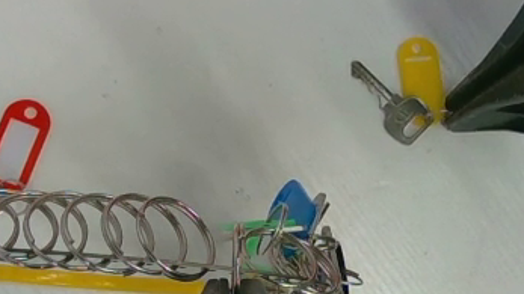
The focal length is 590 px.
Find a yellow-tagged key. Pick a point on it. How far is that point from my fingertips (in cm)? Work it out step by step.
Where the fingertips would meet: pixel (234, 288), depth ≈ 14.9 cm
Yellow-tagged key: pixel (417, 58), depth ≈ 31.5 cm
Ahead = object depth - fingertip depth = 31.5 - 14.9 = 16.6 cm
Right of the fingertips ≈ 9.6 cm
Down from the fingertips ≈ -10.2 cm
Straight-line distance = √(ahead² + right² + down²) = √(16.6² + 9.6² + (-10.2)²) = 21.7 cm
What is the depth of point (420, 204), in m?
0.311
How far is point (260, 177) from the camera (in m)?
0.301
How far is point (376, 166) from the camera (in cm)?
30.9
